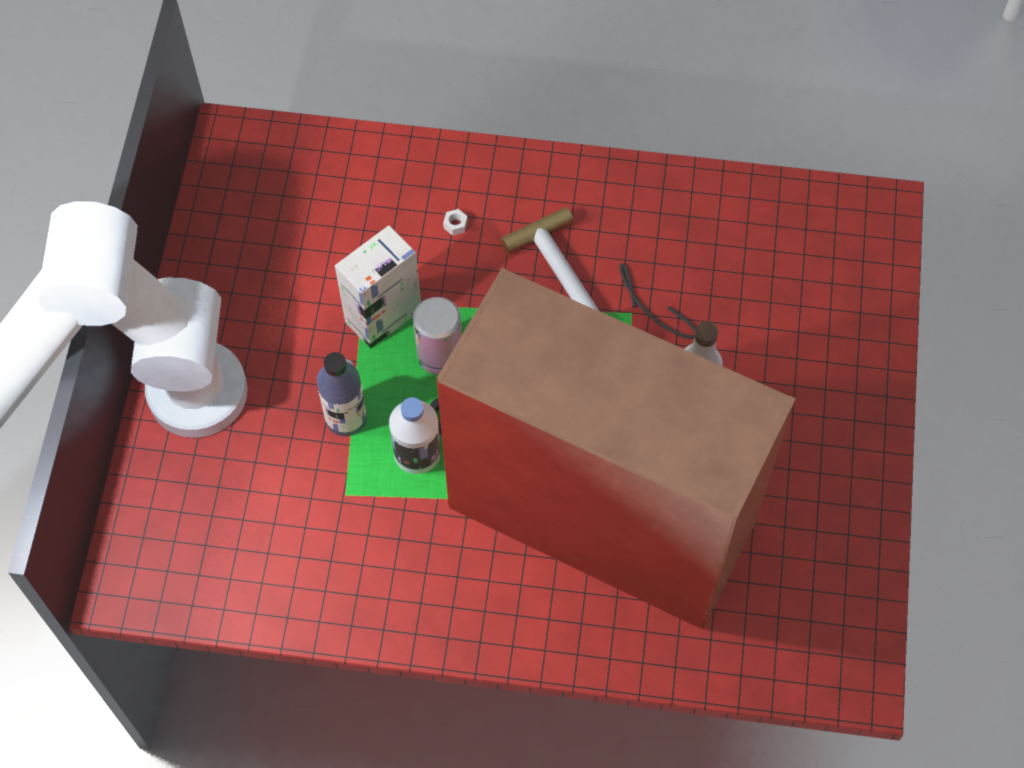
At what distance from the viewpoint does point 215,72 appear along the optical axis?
3.560 meters

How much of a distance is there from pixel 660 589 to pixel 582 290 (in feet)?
1.606

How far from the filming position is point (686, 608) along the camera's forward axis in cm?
237.4

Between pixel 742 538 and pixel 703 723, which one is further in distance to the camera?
pixel 703 723

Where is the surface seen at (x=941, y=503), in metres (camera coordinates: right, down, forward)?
(0.757, 0.211, 3.151)

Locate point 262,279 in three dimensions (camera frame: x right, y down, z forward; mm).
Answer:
(-370, -155, 2652)

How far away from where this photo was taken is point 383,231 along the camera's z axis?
2.492 m

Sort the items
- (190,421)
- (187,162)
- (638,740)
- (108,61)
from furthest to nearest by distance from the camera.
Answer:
(108,61)
(638,740)
(187,162)
(190,421)

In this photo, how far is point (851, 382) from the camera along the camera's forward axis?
2575mm

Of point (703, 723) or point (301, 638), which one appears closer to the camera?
point (301, 638)

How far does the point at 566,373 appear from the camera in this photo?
7.006 ft

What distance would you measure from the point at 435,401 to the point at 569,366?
1.451 feet

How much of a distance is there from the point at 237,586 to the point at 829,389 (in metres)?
0.883

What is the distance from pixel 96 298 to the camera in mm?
2197

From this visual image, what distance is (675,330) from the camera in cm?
260.8

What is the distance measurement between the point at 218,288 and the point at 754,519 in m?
0.859

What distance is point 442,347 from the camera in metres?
2.501
